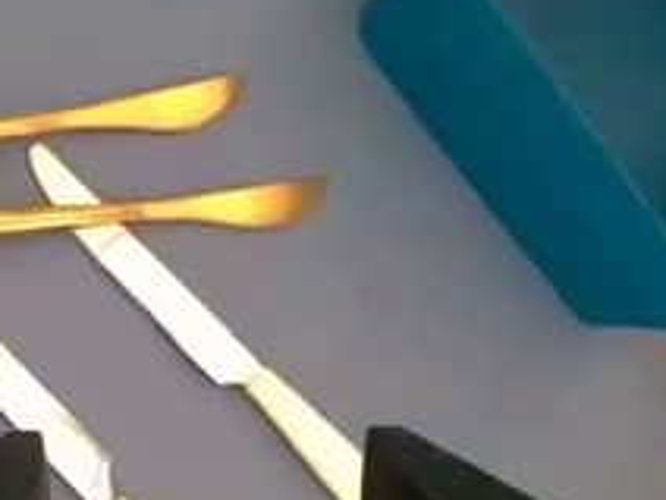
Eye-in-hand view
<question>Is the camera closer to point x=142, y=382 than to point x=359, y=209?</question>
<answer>Yes.</answer>
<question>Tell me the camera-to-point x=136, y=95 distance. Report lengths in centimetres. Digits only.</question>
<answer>34.9</answer>
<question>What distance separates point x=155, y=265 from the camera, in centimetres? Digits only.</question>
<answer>33.9</answer>
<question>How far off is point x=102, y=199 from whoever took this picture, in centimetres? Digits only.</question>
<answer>33.4</answer>
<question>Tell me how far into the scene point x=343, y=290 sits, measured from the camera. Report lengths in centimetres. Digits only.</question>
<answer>38.4</answer>
